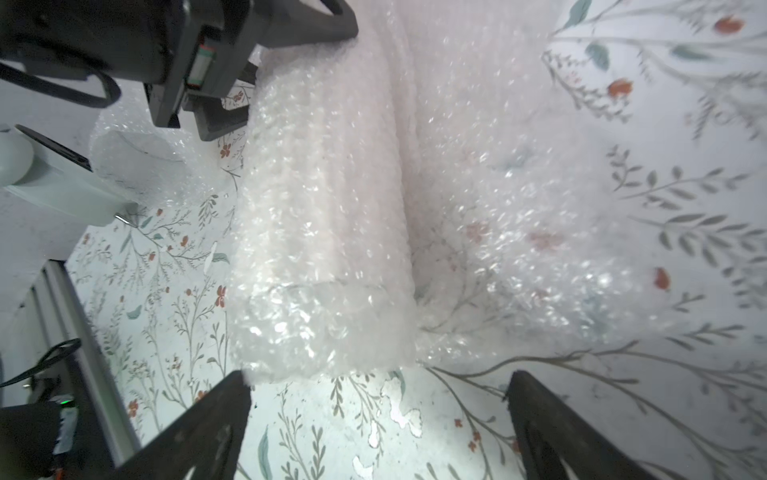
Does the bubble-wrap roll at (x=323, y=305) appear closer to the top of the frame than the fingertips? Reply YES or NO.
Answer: YES.
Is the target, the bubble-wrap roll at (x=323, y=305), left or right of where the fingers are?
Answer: The bubble-wrap roll at (x=323, y=305)? left.
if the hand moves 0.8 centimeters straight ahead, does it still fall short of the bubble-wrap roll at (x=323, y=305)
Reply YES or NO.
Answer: YES
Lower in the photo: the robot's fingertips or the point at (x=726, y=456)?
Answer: In the photo, the point at (x=726, y=456) appears lower than the robot's fingertips.
